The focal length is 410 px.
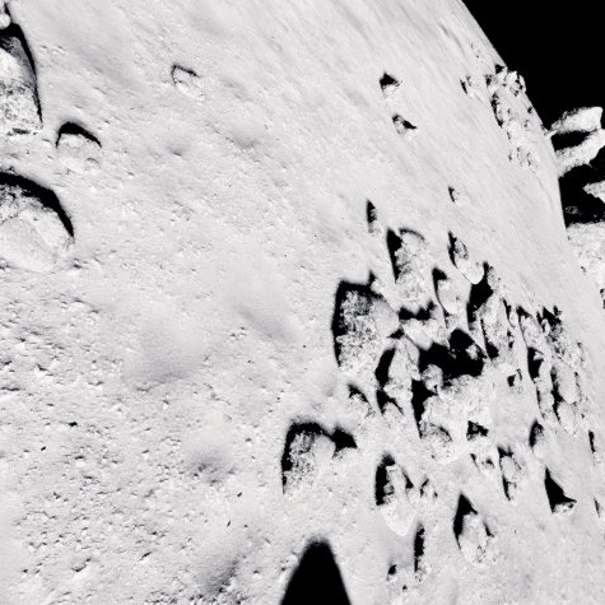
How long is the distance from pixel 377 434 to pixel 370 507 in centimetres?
112

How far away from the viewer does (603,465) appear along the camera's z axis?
15272 mm

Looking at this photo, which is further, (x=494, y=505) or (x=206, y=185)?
(x=494, y=505)

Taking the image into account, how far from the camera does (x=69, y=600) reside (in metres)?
3.14

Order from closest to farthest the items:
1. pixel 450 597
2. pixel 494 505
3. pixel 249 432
pixel 249 432 < pixel 450 597 < pixel 494 505

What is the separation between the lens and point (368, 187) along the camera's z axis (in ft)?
30.1

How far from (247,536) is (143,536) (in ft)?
4.16

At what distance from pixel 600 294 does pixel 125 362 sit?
2782 cm

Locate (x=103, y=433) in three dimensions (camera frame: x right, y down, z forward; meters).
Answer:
(-1.93, 1.27, 3.75)

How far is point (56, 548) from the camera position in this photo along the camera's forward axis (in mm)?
3189

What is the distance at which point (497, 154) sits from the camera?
16942 millimetres

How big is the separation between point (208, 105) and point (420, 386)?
6.36 meters

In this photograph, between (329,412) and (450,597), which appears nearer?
(329,412)

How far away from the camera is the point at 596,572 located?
12108 mm

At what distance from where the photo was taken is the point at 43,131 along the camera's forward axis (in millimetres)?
4326

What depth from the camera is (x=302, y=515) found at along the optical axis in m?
5.16

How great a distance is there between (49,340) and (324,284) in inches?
173

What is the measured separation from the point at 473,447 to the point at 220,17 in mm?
9494

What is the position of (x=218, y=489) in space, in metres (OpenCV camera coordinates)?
(-0.95, 2.09, 4.42)

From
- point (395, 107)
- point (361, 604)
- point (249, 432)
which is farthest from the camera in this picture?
point (395, 107)

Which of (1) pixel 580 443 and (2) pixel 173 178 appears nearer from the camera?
(2) pixel 173 178

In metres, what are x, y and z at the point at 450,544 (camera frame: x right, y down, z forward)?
(2.53, 4.22, 7.29)

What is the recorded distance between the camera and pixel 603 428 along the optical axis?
17359 mm
